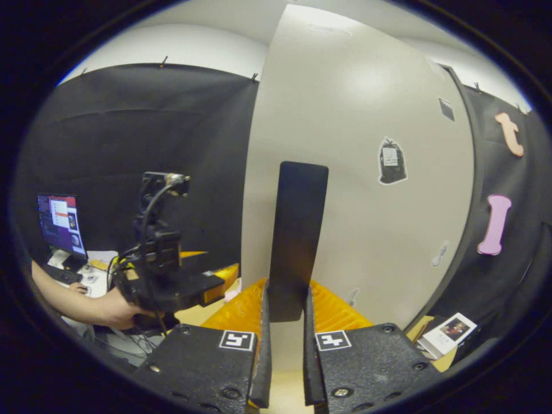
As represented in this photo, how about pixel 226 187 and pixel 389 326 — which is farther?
pixel 226 187

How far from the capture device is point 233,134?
900mm

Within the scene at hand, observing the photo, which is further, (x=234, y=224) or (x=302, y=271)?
(x=234, y=224)

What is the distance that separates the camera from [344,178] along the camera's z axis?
151 mm

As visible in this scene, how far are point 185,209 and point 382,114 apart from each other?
0.89 metres

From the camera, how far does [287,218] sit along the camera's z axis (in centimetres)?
11.3

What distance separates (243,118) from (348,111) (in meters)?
0.93

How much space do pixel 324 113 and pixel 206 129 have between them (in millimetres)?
851

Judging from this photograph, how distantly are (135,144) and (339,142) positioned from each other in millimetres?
969

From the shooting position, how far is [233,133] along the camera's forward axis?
2.949ft

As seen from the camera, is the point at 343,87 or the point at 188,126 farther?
the point at 188,126

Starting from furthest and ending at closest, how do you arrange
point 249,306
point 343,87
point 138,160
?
point 138,160 → point 343,87 → point 249,306

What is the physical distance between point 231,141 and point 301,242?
36.36 inches

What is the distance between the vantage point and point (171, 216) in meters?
0.81

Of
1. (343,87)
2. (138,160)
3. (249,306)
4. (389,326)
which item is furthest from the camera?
(138,160)

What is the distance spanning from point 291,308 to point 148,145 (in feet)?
3.21

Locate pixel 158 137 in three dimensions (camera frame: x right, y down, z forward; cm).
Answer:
(-58.9, -39.2, 72.5)

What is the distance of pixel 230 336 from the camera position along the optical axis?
64 mm

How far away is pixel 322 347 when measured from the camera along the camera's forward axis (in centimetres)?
5.6

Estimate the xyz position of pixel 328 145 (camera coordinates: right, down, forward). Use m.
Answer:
(0.045, -0.062, 0.150)

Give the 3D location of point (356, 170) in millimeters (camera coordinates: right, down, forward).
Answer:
(70, -37, 149)

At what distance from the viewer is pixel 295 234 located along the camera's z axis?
0.378 ft

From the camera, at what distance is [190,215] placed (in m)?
0.85
